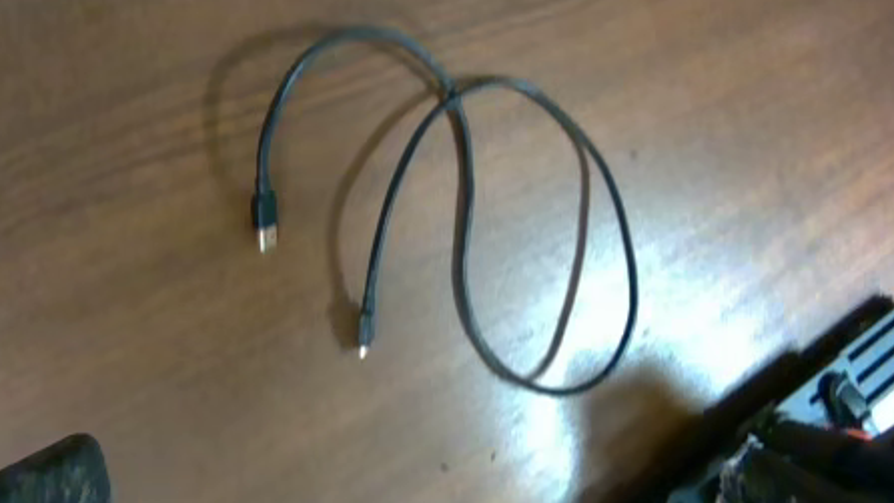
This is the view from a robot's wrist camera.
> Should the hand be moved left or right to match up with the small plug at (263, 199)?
left
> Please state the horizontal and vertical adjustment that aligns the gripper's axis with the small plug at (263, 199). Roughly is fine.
left by 9 centimetres; down by 6 centimetres
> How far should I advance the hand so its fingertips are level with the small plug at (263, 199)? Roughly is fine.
26 centimetres
